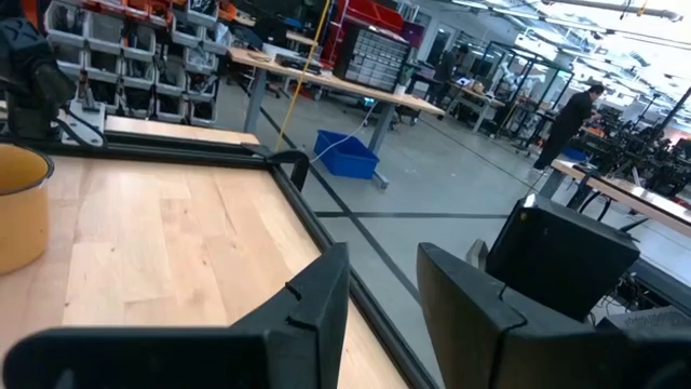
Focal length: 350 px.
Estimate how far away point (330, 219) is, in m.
2.285
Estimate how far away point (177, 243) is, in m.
0.445
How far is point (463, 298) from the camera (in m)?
0.072
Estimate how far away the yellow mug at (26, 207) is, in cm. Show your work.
True size ≈ 11.5 cm
Endpoints: (26, 149), (26, 264)
Size in pixels = 264 - 149 = 115 px
Distance = focal length × true size / size in pixels = 350 × 11.5 / 115 = 35.0 cm
